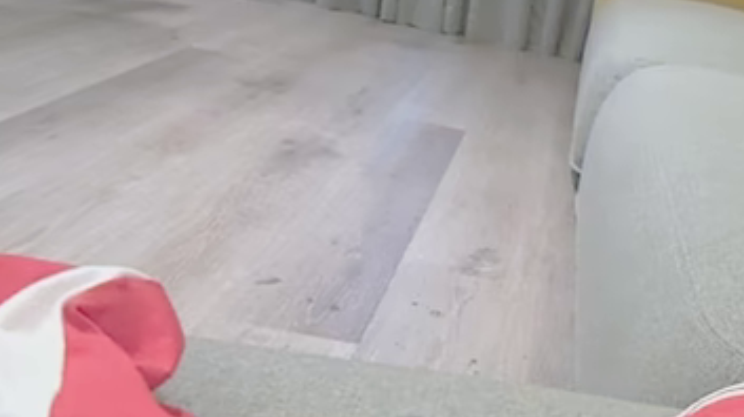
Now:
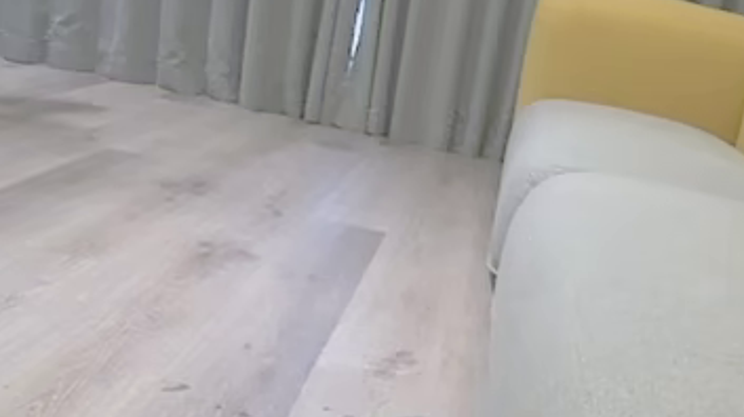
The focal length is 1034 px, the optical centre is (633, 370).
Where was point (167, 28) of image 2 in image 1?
out of view
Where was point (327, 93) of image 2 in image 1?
out of view
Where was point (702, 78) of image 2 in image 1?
out of view
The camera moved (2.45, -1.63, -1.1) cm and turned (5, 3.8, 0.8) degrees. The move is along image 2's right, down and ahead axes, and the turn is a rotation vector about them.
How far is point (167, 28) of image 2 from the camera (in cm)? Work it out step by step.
Same point in image 1: out of view, so can't triangulate
Depth ≈ 337.7 cm
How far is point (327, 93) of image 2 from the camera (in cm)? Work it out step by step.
Same point in image 1: out of view, so can't triangulate
Depth ≈ 351.8 cm
